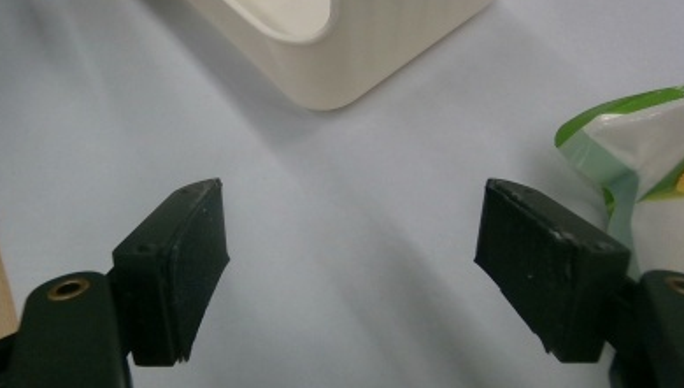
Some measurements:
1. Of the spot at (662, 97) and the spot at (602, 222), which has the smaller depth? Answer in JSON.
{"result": "spot at (662, 97)"}
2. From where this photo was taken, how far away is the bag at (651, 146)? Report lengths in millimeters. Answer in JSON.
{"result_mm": 120}
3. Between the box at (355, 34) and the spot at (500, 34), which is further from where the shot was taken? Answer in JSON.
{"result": "spot at (500, 34)"}
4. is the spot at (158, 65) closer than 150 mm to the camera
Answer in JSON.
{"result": false}
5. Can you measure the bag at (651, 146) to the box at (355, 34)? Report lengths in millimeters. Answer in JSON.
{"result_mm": 102}
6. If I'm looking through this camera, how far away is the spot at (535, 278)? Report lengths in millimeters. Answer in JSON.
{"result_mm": 78}
